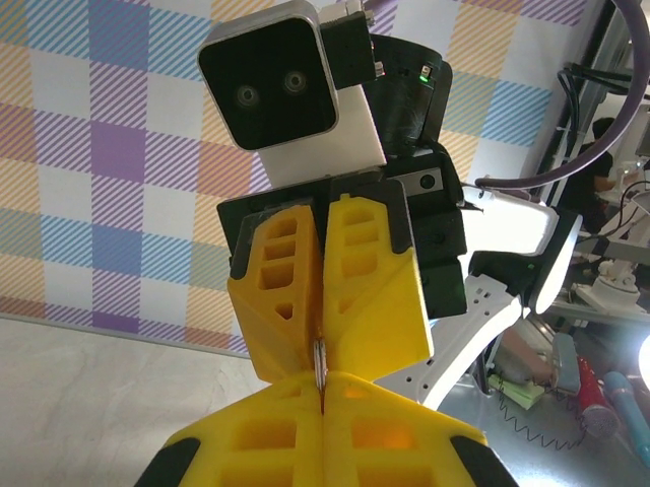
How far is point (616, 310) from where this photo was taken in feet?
3.627

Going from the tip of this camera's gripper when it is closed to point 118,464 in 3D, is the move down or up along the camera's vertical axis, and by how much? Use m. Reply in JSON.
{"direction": "down", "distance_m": 0.223}

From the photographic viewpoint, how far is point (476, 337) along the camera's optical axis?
0.422m

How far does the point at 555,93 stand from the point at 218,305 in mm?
663

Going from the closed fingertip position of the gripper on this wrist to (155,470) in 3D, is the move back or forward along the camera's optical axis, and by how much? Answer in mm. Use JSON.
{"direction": "back", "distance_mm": 36}

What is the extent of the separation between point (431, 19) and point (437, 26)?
13 millimetres

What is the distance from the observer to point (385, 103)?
20.9 centimetres

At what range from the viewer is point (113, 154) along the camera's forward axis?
2.134 feet

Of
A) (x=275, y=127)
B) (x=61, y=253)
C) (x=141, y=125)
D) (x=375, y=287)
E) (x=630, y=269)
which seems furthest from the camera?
(x=630, y=269)

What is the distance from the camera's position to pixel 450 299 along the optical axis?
16.5 cm

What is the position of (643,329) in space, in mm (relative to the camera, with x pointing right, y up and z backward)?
(902, -235, -1098)

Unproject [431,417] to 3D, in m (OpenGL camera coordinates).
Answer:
(0.020, -0.030, -0.070)

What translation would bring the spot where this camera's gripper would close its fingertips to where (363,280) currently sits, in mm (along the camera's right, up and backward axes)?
(11, 26, -11)

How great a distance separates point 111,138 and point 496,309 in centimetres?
61.9

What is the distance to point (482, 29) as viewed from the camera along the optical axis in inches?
22.71

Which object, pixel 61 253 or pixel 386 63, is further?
pixel 61 253

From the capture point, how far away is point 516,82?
23.68 inches

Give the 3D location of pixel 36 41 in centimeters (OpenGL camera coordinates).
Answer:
(-42.4, 30.6, -59.1)

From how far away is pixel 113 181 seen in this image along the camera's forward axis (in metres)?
0.666

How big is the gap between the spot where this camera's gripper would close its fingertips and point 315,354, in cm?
1.0

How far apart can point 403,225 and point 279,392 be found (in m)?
0.061

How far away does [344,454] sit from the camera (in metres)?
0.060

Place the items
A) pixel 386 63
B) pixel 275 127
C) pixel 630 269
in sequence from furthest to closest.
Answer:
pixel 630 269
pixel 386 63
pixel 275 127

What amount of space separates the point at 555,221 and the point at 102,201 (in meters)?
0.675

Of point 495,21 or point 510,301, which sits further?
point 495,21

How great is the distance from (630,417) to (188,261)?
817mm

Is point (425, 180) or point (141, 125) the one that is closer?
point (425, 180)
